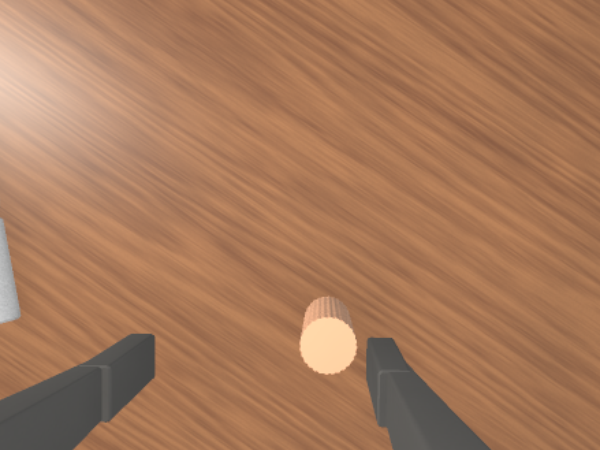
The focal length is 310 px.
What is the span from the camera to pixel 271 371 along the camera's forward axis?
13.0 cm

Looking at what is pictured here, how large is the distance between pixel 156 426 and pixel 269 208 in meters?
0.10

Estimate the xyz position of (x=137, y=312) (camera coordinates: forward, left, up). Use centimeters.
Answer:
(13.4, 6.6, -3.5)

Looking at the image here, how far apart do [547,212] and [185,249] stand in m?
0.15

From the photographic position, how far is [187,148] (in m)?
0.13

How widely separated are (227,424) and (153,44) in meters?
0.16

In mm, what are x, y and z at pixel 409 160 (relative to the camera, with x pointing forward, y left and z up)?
(124, -45, 27)

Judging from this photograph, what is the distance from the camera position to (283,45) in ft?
0.42

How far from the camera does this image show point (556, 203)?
120mm

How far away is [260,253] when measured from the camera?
13.0 cm

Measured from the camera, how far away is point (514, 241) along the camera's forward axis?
0.12 meters

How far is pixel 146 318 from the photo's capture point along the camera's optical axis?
13.4 centimetres

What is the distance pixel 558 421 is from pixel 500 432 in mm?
24

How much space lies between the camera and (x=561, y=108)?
0.12 meters

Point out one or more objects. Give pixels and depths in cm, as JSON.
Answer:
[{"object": "cap", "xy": [327, 337], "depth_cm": 10.1}]
